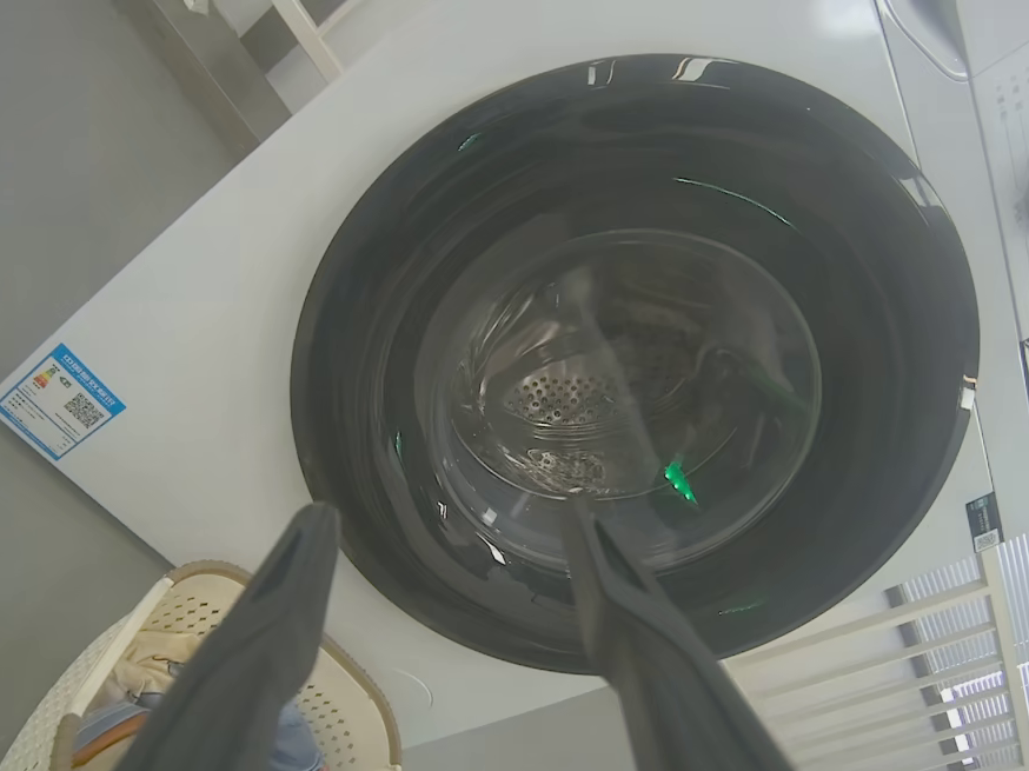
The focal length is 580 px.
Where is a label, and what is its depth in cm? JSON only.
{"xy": [60, 404], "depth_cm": 46.7}
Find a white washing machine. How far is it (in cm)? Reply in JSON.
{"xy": [672, 257], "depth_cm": 38.4}
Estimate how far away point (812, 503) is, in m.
0.431
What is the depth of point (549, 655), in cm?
50.4
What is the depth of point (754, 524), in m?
0.454
